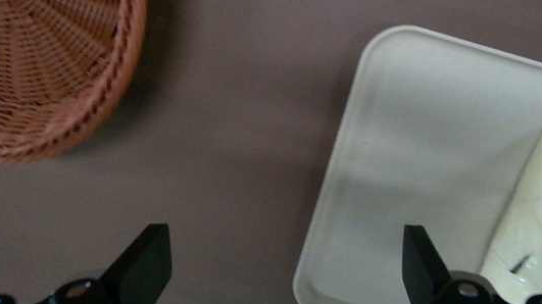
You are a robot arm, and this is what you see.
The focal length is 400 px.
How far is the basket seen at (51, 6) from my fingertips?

287 mm

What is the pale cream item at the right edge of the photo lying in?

A white tray

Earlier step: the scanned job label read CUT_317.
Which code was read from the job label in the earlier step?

CUT_317

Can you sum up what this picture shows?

A brown woven basket and a white tray holding a pale item sit on a grey-brown surface, with two black gripper fingers at the bottom.

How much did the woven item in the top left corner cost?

The photo doesn't show its price, so I can't tell.

